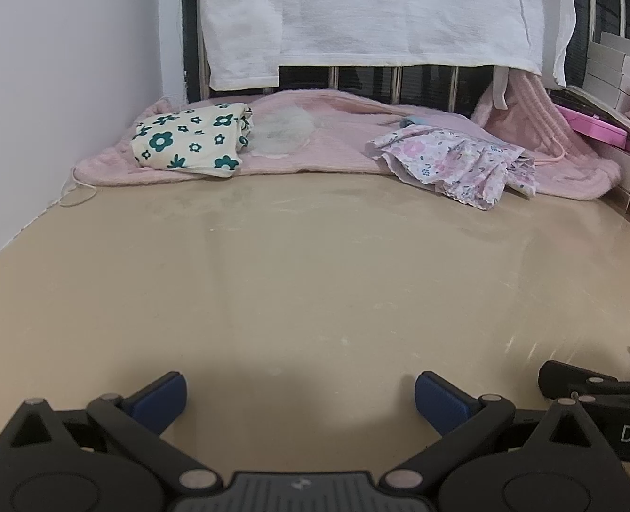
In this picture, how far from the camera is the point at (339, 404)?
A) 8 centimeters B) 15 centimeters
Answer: B)
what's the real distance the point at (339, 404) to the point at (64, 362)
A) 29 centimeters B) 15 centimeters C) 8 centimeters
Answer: B)
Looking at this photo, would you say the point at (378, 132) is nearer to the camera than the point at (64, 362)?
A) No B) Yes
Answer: A)
